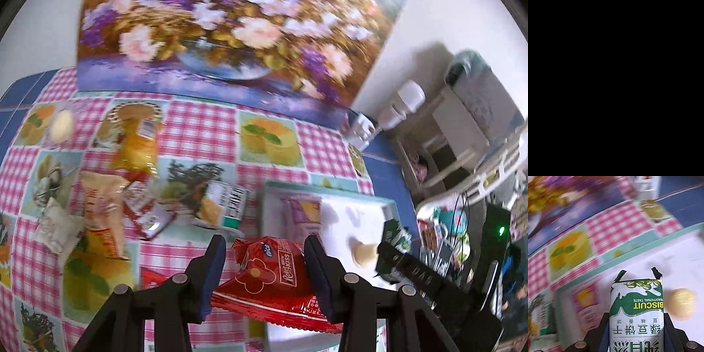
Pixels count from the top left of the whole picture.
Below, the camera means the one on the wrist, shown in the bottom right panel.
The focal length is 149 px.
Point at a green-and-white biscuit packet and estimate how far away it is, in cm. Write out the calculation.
Position in the image: (636, 320)
Edges: (609, 315), (663, 314)
Apparent size = sqrt((663 - 609)**2 + (315 - 314)**2) = 54 px
Actual size ~ 3.9 cm
Depth = focal length * actual size / apparent size = 149 * 3.9 / 54 = 10.8 cm
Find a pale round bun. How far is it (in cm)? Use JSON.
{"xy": [680, 304], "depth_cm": 17.7}
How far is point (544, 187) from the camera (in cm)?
24.5
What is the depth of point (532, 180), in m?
0.222
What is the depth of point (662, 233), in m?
0.269
